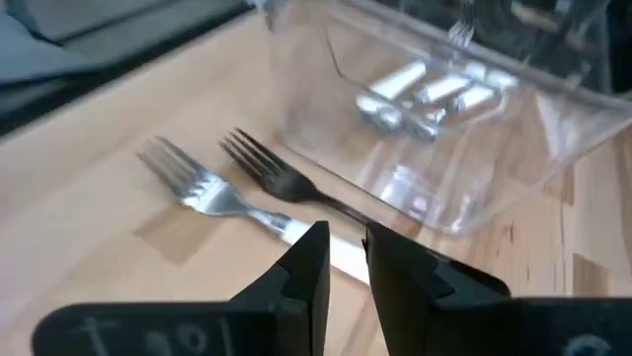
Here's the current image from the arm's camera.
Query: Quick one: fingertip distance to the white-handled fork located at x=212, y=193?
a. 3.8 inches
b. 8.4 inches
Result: a
